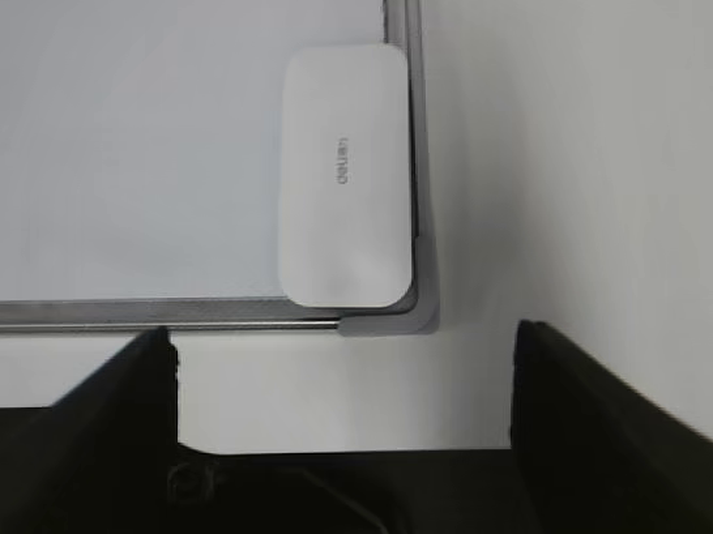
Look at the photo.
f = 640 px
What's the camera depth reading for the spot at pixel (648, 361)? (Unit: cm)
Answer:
approx. 29.7 centimetres
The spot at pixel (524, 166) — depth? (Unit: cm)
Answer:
approx. 31.8 centimetres
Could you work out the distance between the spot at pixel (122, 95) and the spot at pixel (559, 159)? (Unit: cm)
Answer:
approx. 23.3 centimetres
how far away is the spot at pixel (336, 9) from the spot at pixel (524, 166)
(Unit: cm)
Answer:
approx. 13.1 centimetres
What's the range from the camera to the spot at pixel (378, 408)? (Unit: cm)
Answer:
approx. 30.6 centimetres
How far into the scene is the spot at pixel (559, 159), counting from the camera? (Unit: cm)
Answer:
approx. 31.7 centimetres
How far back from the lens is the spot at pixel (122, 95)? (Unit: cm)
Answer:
approx. 34.5 centimetres
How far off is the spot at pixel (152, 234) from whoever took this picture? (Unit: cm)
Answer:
approx. 32.8 centimetres
